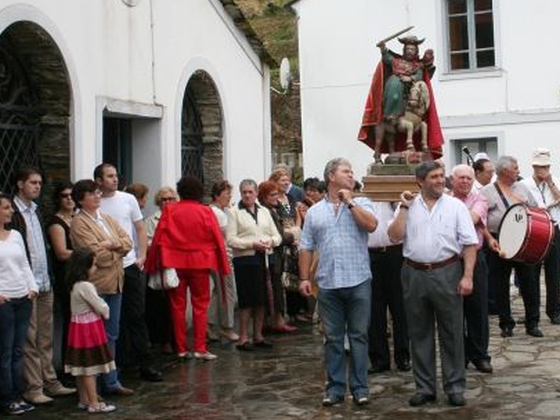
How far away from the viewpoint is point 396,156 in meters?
9.65

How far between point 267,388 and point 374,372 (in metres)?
1.00

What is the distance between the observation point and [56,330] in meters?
9.46

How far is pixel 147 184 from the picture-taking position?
38.6 ft

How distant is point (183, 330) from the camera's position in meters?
10.1

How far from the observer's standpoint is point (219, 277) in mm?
10419

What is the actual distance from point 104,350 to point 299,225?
14.4 feet

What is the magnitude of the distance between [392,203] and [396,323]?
3.53ft

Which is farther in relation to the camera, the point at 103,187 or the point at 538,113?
the point at 538,113

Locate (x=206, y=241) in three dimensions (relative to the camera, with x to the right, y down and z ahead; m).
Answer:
(-0.70, 0.30, 9.98)

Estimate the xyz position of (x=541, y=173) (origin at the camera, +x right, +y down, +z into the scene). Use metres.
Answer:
(2.91, -0.41, 11.28)

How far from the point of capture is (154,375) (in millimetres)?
9213

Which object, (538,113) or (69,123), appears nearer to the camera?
(69,123)

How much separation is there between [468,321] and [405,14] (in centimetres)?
1120

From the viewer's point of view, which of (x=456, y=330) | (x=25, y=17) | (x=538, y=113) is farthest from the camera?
(x=538, y=113)

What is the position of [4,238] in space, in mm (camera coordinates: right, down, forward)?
(-2147, 218, 8221)

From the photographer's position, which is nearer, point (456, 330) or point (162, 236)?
point (456, 330)

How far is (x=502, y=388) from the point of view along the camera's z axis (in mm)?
8080

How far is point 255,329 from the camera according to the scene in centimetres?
1069

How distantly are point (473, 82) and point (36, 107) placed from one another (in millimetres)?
10287

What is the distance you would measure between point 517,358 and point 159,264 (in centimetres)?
349

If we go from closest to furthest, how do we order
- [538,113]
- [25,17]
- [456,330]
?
[456,330] < [25,17] < [538,113]

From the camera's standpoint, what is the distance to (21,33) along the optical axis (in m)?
9.38
